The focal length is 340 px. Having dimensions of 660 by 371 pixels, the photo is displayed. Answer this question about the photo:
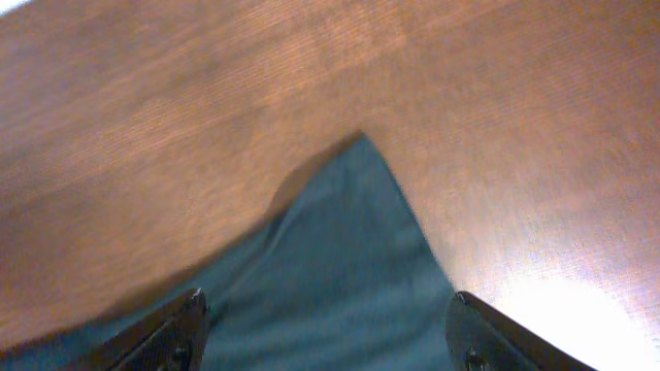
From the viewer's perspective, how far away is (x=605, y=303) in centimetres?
21.8

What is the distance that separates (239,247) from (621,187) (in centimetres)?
26.2

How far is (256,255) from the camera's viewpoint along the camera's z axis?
0.248 m

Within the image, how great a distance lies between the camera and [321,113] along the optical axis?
24.0cm

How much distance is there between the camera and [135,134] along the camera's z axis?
26.1cm

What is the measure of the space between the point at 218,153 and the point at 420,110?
150mm

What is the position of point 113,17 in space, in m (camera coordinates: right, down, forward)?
(-0.167, -0.131, 0.259)

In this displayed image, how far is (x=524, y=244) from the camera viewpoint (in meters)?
0.224

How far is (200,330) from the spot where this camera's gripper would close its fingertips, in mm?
35

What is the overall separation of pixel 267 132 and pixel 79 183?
163 mm

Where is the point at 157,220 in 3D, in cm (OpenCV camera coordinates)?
(-13.3, 2.8, 26.1)

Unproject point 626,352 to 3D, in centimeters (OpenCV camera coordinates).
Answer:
(19.6, 11.0, 21.8)

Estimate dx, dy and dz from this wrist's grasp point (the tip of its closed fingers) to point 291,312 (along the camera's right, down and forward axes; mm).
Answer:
(-26, 59, 150)

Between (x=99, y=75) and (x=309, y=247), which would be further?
(x=99, y=75)

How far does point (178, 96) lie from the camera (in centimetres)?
25.5

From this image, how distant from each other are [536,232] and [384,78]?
14.6 cm

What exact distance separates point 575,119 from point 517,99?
0.039 m

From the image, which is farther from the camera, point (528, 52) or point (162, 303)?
point (162, 303)

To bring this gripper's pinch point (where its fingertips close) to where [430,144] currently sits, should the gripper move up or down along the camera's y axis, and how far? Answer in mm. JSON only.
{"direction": "up", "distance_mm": 62}

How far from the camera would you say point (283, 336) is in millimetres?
246

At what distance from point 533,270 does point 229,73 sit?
25.5cm

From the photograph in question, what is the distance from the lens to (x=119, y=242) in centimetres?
26.6

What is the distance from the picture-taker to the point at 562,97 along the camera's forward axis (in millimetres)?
217

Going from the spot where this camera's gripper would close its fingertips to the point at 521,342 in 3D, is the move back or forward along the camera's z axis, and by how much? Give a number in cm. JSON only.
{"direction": "back", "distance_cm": 3.1}

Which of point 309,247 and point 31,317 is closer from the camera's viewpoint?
point 309,247
